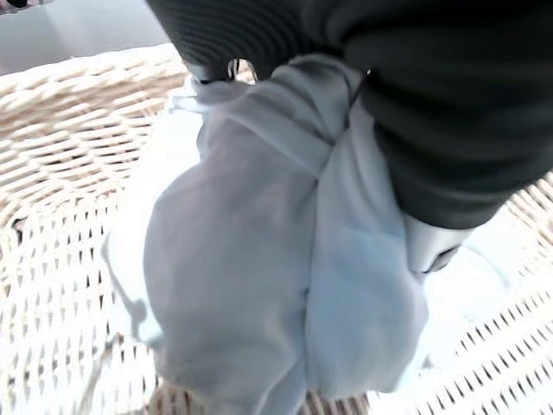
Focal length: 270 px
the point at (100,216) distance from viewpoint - 18.2cm.
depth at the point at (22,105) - 14.8cm.
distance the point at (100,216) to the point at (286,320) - 15.7cm.
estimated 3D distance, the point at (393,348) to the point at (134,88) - 18.1cm.
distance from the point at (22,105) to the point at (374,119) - 18.9cm.
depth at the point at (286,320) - 9.2cm.
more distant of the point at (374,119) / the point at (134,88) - The point at (134,88).
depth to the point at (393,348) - 8.1cm.
